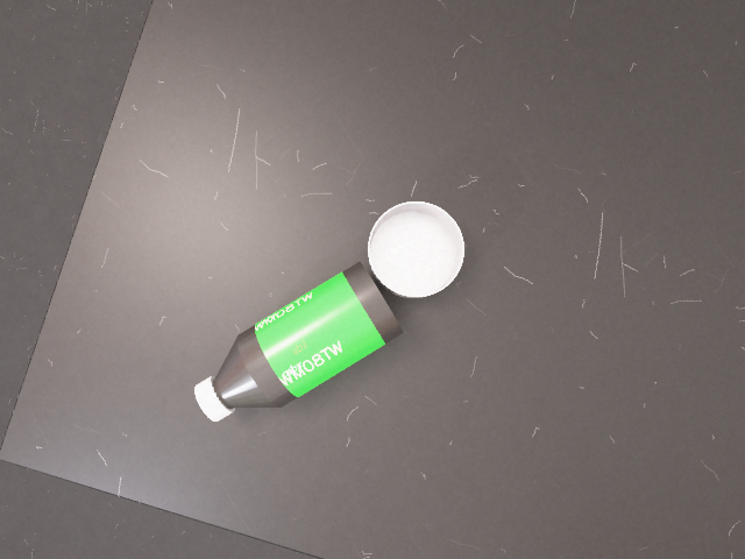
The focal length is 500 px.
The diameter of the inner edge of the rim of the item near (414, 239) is 68 mm.
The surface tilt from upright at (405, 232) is 90°.
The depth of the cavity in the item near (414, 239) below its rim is 30 mm.
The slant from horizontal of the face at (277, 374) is 17°.
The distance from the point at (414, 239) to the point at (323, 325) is 110 mm.
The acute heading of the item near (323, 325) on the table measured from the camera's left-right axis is 31°.
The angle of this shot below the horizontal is 86°.
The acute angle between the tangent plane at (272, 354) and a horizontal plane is 8°.
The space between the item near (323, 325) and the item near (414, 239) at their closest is 5 mm.
